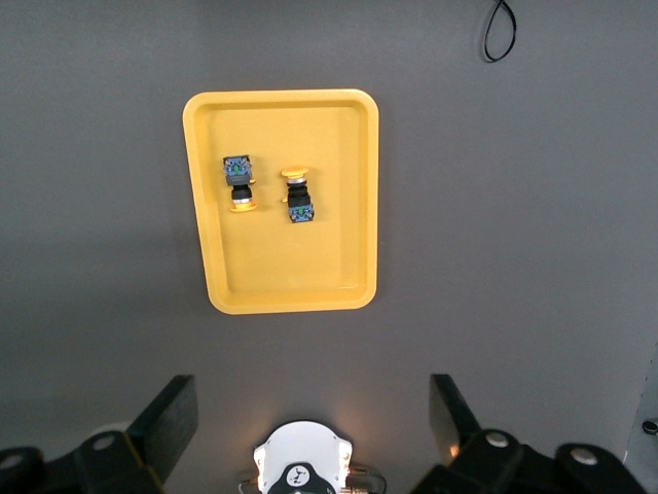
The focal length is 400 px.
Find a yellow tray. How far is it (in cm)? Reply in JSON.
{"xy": [288, 269], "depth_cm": 64.3}
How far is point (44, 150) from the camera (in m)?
0.566
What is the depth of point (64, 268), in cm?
62.7
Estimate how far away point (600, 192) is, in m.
0.624
